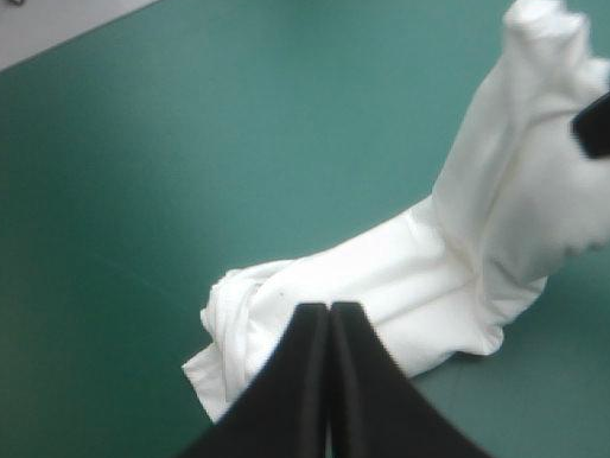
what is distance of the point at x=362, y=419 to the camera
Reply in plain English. I'd estimate 0.077 metres.
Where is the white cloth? The white cloth is on the green surface, with part of it raised at the right.
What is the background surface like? A plain, dark green surface
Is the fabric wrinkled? Yes, it has folds and creases
